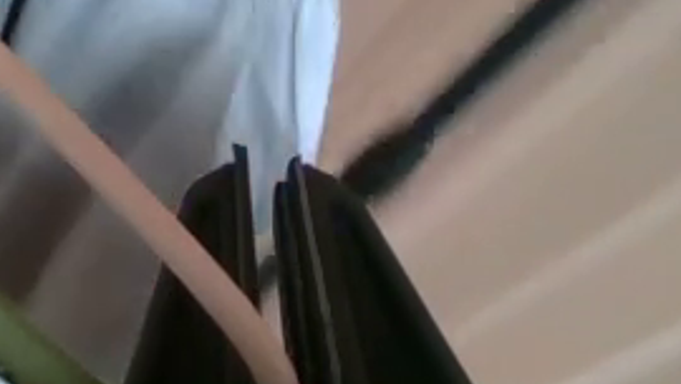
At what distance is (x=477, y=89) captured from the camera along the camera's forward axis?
2.483ft

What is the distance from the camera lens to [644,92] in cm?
77.5

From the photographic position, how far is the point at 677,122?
0.811 metres

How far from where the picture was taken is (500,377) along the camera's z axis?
1236mm
